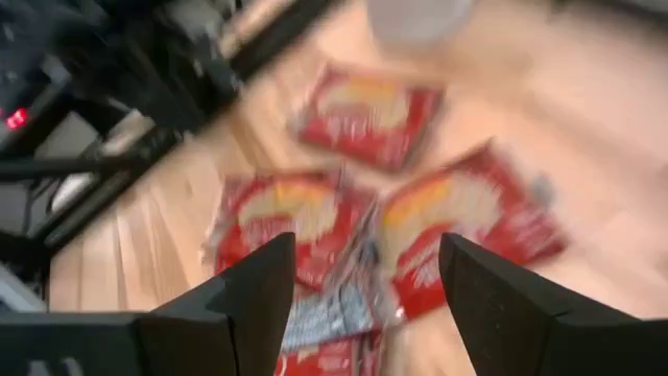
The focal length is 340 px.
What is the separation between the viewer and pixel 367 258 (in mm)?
269

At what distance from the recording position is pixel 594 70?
0.279 meters

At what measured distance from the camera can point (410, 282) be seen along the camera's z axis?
0.822ft

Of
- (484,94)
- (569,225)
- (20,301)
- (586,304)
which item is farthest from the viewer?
(20,301)

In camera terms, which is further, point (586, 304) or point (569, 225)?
point (569, 225)

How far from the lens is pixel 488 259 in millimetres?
83

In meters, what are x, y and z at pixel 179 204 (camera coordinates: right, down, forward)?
(-0.203, 0.019, 0.436)

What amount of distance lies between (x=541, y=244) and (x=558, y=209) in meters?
0.029

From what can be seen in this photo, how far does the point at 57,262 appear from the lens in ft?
1.634

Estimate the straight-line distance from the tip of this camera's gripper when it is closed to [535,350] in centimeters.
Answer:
5.6

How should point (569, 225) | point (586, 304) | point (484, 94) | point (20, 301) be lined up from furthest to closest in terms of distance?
point (20, 301), point (484, 94), point (569, 225), point (586, 304)

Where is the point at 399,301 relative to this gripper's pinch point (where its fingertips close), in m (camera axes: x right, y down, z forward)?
(0.036, 0.064, 0.139)

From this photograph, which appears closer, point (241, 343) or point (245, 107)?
point (241, 343)

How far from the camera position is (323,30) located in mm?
456

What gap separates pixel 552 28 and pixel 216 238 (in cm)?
39.1

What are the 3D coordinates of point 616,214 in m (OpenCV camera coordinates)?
(0.183, 0.016, 0.217)

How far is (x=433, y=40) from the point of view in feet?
1.195

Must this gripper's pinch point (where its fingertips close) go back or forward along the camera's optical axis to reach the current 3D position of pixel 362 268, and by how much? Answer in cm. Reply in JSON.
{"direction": "forward", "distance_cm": 15.6}

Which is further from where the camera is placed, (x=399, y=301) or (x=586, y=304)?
(x=399, y=301)

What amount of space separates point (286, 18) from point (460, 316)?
486 millimetres

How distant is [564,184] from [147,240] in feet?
1.481

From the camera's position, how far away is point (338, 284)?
0.864 ft

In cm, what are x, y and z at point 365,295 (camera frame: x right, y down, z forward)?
(2.3, 8.0, 25.7)

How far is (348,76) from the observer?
39.9cm

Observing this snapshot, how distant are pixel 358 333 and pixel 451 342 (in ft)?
0.215

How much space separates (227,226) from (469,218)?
9.21 inches

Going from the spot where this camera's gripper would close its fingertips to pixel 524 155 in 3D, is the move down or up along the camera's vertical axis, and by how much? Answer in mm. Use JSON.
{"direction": "up", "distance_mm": 46}
